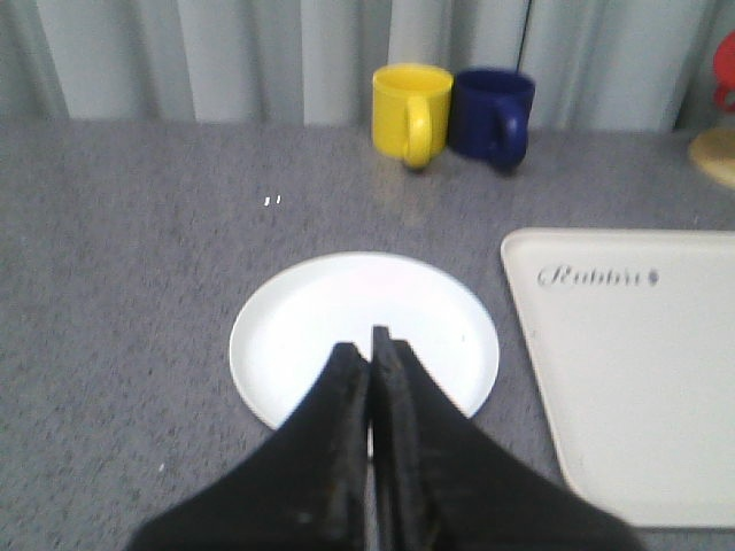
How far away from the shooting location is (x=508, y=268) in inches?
18.42

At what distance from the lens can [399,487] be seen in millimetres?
84

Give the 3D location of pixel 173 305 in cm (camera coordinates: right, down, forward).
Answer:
(-15.4, 4.4, 44.7)

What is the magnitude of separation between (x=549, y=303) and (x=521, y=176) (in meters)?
0.200

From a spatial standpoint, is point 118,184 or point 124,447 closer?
point 124,447

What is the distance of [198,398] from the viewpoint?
37.8 centimetres

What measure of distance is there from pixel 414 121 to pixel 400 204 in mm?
90

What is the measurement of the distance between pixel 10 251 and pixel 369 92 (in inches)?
16.64

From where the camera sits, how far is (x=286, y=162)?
628 millimetres

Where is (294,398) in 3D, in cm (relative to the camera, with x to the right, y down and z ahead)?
(-4.9, 9.9, 37.4)

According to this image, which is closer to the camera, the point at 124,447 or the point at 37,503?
the point at 37,503

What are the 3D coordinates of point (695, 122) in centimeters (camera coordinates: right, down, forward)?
(40.1, -15.7, 69.7)

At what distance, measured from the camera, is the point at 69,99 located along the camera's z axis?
2.294 ft

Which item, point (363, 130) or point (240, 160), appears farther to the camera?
point (363, 130)

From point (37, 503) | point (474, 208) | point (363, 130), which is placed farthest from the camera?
point (363, 130)

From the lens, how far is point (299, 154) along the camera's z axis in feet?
2.109

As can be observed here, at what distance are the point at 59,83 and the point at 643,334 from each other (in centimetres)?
71.1

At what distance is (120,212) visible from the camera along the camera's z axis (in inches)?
21.58

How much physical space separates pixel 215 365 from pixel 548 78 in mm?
500

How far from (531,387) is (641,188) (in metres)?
0.302

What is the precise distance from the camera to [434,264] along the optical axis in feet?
1.598

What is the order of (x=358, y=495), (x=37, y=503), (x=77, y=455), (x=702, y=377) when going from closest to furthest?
(x=358, y=495) → (x=37, y=503) → (x=77, y=455) → (x=702, y=377)

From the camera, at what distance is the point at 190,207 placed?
55.5 centimetres
